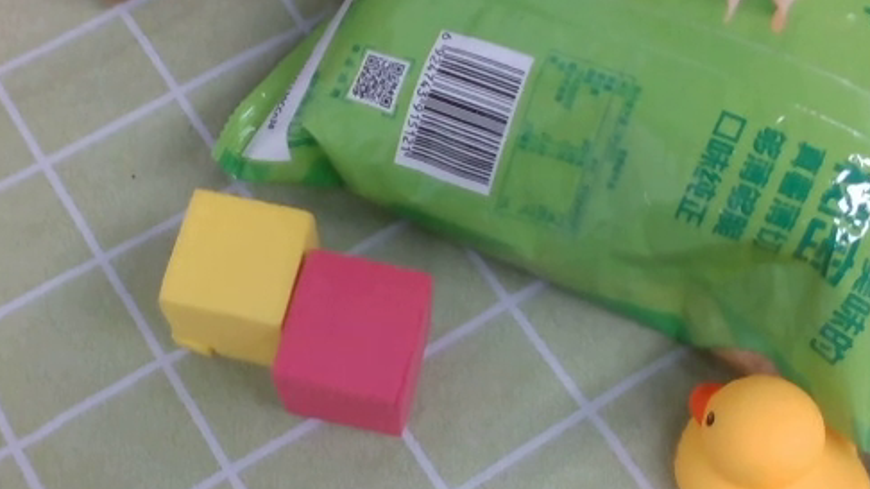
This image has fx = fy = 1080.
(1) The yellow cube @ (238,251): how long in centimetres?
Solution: About 5.0 centimeters
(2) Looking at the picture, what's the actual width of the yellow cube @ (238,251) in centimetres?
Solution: About 3.6 centimeters
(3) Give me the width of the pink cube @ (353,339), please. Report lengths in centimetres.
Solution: About 3.9 centimeters
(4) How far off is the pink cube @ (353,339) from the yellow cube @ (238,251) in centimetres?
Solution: About 4.3 centimeters
